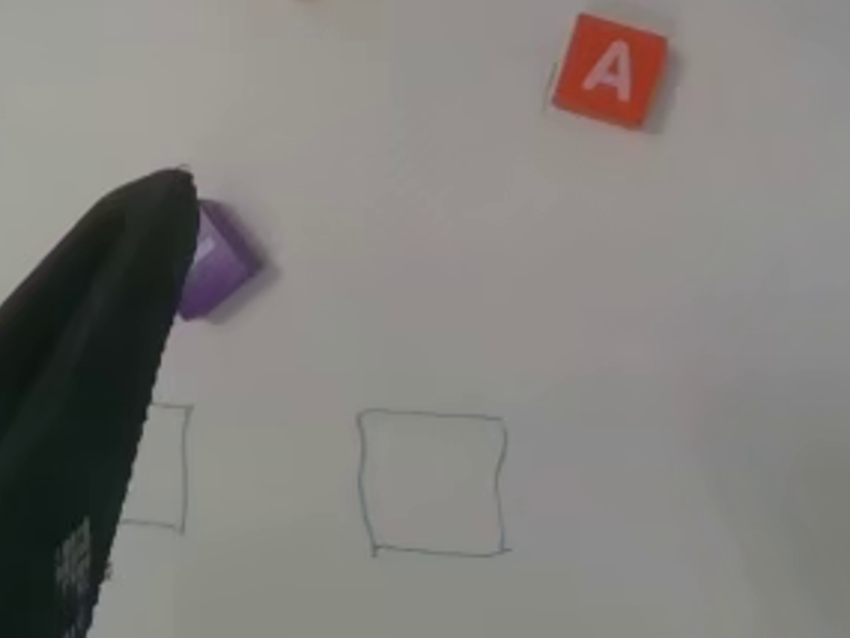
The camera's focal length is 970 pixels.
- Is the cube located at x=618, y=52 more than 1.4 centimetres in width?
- yes
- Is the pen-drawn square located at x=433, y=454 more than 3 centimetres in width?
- yes
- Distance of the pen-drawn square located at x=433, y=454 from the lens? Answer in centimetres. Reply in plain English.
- The depth of the pen-drawn square located at x=433, y=454 is 32.9 centimetres.
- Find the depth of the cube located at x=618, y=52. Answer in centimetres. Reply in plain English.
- In camera coordinates, the cube located at x=618, y=52 has a depth of 30.9 centimetres.
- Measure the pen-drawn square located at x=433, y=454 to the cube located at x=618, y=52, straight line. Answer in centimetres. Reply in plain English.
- distance from the pen-drawn square located at x=433, y=454 to the cube located at x=618, y=52 is roughly 14.7 centimetres
